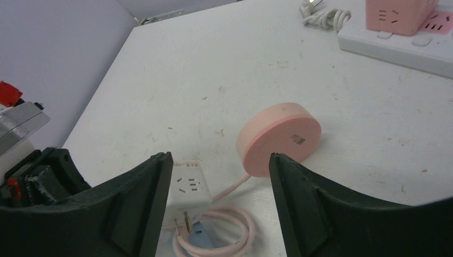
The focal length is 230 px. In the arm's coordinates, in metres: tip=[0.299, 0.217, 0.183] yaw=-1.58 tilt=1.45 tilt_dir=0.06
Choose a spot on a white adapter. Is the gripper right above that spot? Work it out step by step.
White adapter: pixel (189, 200)
Spot straight below the gripper: (292, 212)
Error right in the picture ≈ -0.073 m
Error up in the picture ≈ -0.004 m
Picture right, in the arm's axes = (cos(yaw), sin(yaw)) = (cos(-1.58), sin(-1.58)) = (-0.009, -1.000)
Picture up, in the arm's axes = (-sin(yaw), cos(yaw)) = (1.000, -0.009)
Move = error right × picture right + error up × picture up = -0.073 × (-0.009, -1.000) + (-0.004) × (1.000, -0.009) = (-0.003, 0.073) m
New position = tip + move = (0.299, 0.217) + (-0.003, 0.073) = (0.296, 0.290) m
Length of the move = √((-0.003)² + 0.073²) = 0.073 m
Lined up (within 0.02 m)? 0.073 ≥ 0.02, so no
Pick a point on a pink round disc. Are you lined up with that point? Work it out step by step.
Pink round disc: pixel (282, 131)
Spot straight below the gripper: (292, 212)
Error right in the picture ≈ 0.020 m, after correcting for the viewing angle (in raw pixels, the point is left of the landing spot)
Error up in the picture ≈ 0.065 m
Picture right, in the arm's axes = (cos(yaw), sin(yaw)) = (cos(-1.58), sin(-1.58)) = (-0.009, -1.000)
Picture up, in the arm's axes = (-sin(yaw), cos(yaw)) = (1.000, -0.009)
Move = error right × picture right + error up × picture up = 0.020 × (-0.009, -1.000) + 0.065 × (1.000, -0.009) = (0.065, -0.021) m
New position = tip + move = (0.299, 0.217) + (0.065, -0.021) = (0.364, 0.196) m
Length of the move = √(0.065² + (-0.021)²) = 0.068 m
Lined up (within 0.02 m)? 0.068 ≥ 0.02, so no
